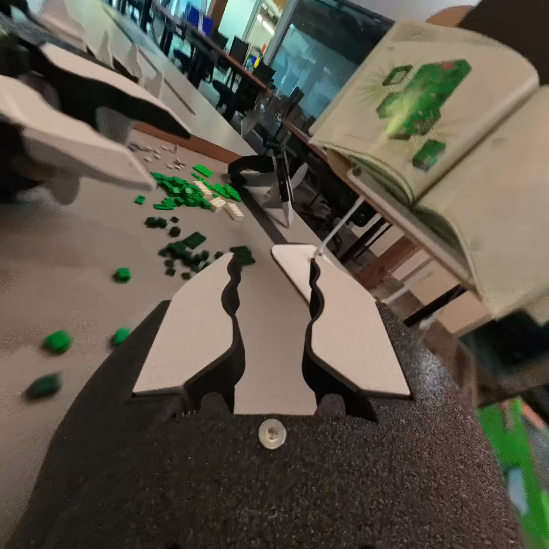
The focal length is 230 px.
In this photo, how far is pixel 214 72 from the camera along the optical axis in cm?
384.9

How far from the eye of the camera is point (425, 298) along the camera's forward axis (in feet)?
10.77

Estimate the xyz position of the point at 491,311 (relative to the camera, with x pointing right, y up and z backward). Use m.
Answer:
(0.237, -0.040, -0.252)

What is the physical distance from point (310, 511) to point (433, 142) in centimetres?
32.9

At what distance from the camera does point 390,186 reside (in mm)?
289

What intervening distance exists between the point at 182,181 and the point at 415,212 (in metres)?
0.33

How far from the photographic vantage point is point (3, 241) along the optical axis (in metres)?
0.17

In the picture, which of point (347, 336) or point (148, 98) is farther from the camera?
point (148, 98)

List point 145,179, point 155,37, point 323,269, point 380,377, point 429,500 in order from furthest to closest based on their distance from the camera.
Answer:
point 155,37 > point 145,179 > point 323,269 > point 380,377 > point 429,500

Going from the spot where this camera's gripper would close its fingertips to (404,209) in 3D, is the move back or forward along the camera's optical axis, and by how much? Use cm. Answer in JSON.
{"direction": "forward", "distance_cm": 14.4}

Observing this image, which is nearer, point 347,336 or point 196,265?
point 347,336

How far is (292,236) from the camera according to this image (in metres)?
0.48

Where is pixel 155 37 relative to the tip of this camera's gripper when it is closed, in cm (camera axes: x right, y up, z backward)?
(-193.5, 383.4, -358.9)

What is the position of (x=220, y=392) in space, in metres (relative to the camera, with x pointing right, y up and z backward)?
(-0.017, -0.038, -0.073)

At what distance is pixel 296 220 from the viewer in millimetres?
557

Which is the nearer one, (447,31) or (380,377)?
(380,377)

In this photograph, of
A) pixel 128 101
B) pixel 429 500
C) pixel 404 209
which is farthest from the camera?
pixel 404 209

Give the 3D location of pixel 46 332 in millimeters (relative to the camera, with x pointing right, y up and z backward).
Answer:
(-143, -37, -144)

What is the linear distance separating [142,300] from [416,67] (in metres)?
0.41

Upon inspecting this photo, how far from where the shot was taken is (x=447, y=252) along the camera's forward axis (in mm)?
278

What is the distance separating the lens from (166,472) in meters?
0.04

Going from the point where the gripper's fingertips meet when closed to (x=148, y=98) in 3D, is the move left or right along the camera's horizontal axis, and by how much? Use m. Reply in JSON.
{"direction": "left", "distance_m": 0.091}

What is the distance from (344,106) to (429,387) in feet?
1.19

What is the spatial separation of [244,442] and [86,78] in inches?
8.67

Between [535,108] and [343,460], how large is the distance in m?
0.39

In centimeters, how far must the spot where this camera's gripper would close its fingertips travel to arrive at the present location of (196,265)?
14.2

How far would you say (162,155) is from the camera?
39.2 centimetres
